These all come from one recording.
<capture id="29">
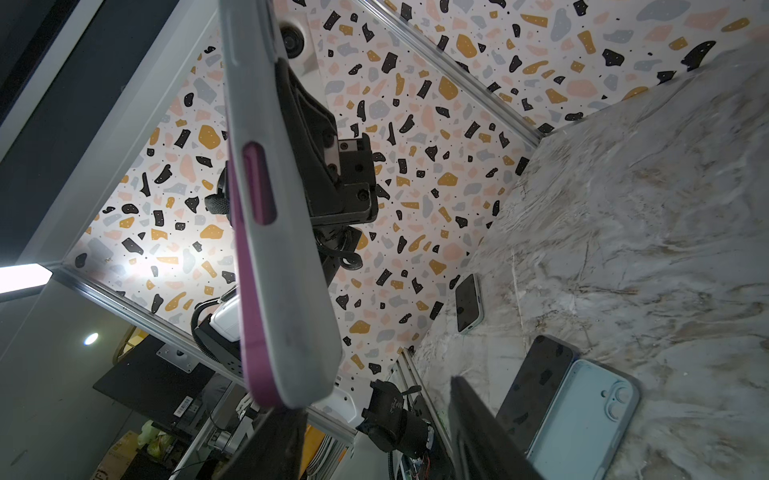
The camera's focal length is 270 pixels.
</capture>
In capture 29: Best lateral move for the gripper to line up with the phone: right.
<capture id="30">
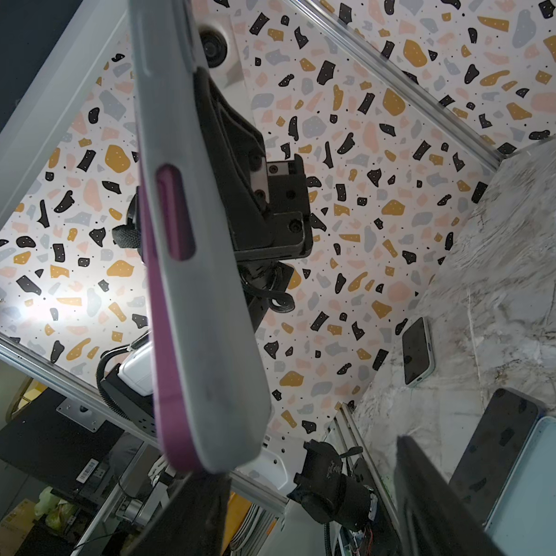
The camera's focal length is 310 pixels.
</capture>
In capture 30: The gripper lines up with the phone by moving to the right.
